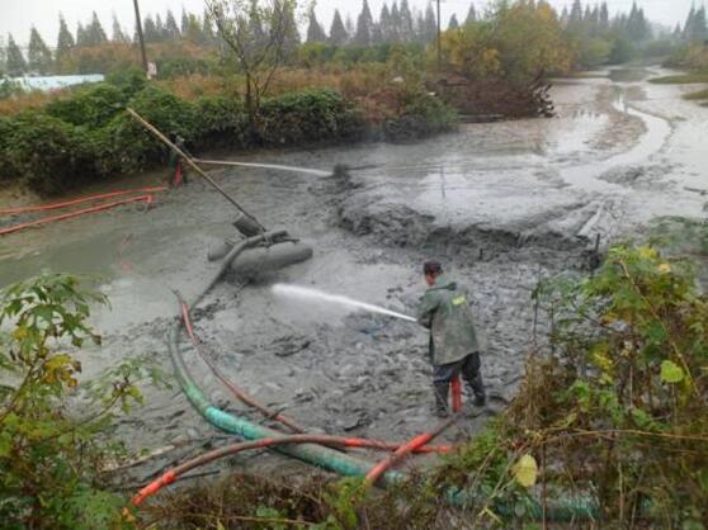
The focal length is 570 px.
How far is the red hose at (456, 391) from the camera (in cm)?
527.3
